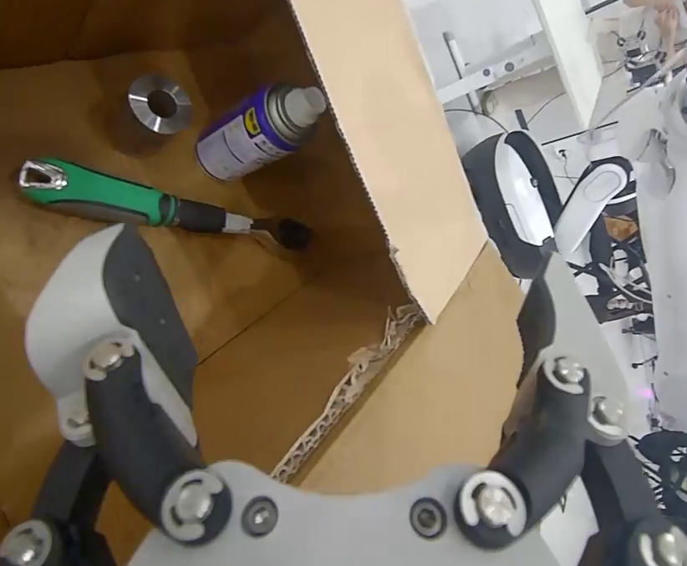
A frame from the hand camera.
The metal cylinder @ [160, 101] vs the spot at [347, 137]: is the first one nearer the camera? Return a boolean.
False

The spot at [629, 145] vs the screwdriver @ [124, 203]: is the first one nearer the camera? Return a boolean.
False

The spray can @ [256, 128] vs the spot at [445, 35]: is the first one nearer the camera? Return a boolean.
True

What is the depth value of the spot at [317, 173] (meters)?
0.325

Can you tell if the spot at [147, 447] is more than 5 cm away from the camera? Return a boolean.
True

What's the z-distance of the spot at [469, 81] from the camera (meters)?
1.466

